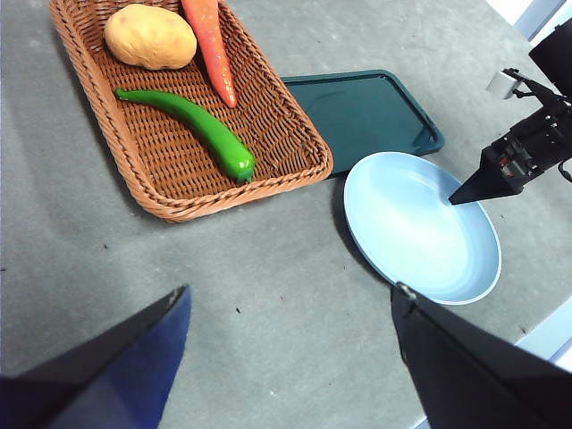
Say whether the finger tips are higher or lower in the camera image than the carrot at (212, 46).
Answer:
Lower
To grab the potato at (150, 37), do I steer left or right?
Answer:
Left
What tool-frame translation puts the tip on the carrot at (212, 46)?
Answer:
Left 88 millimeters / up 89 millimeters / forward 366 millimeters
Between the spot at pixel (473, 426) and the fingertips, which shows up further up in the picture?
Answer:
The fingertips
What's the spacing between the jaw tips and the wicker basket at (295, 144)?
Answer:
303 millimeters
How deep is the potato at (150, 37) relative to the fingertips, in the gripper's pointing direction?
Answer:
332 millimeters
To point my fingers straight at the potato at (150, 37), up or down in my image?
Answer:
Up
